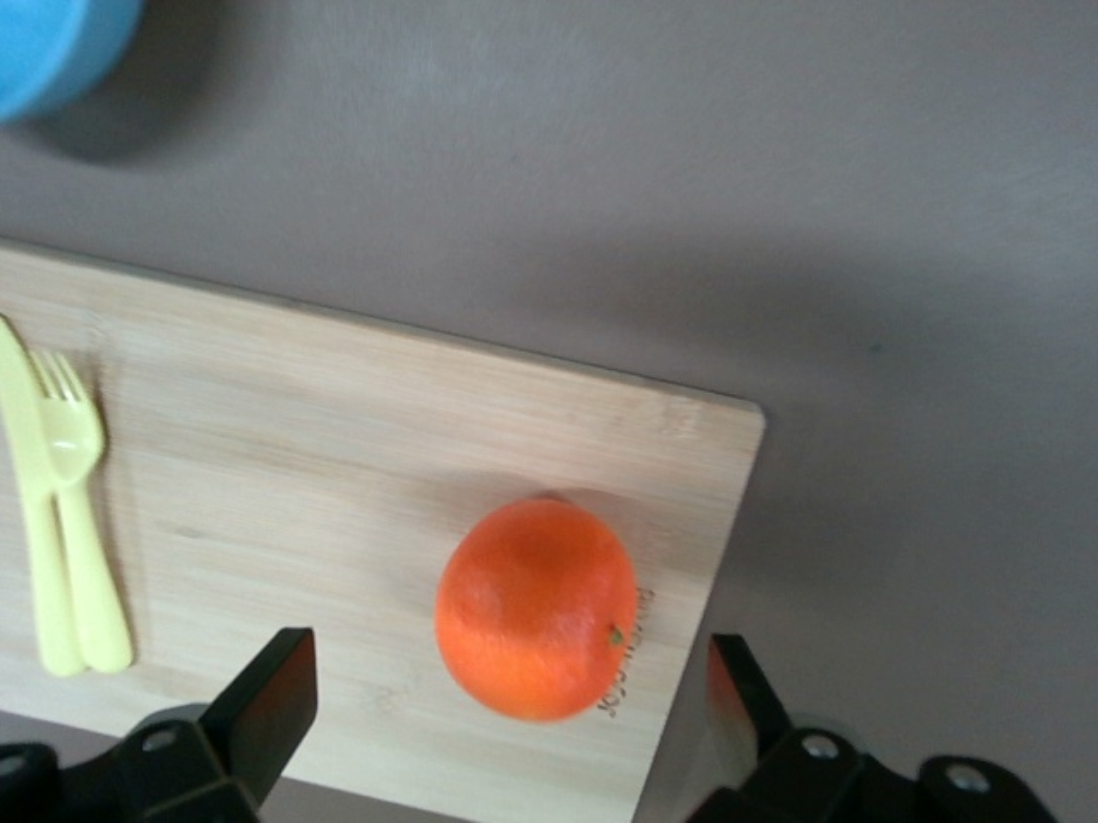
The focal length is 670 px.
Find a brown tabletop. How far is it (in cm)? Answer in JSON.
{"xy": [772, 204], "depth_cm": 23.6}
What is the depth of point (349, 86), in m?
0.235
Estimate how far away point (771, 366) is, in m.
0.255
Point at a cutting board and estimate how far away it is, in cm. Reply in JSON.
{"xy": [309, 480], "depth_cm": 27.2}
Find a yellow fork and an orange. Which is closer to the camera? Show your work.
Yellow fork: at (79, 516), depth: about 28.3 cm
Orange: at (534, 607), depth: about 20.9 cm
Comparison: 20.9 < 28.3
Closer to the camera: orange
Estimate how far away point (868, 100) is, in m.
0.223
